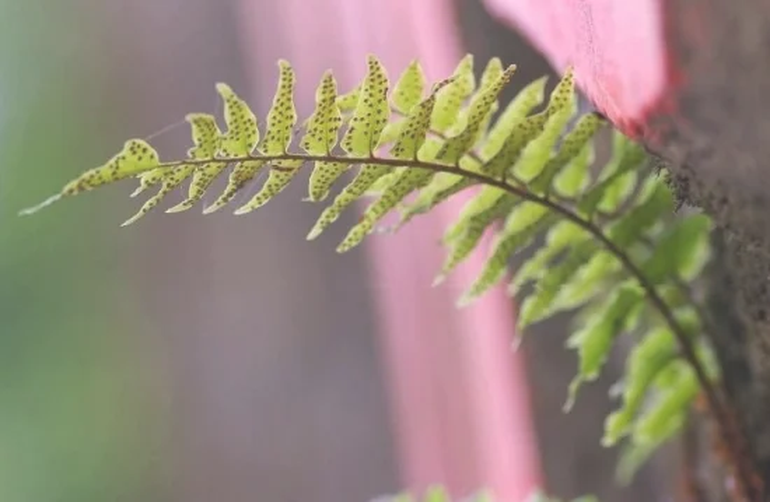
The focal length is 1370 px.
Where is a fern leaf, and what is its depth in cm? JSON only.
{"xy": [402, 176], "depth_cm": 32.5}
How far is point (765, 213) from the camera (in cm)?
28.8
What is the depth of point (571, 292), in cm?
40.5
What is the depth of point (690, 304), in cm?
41.3
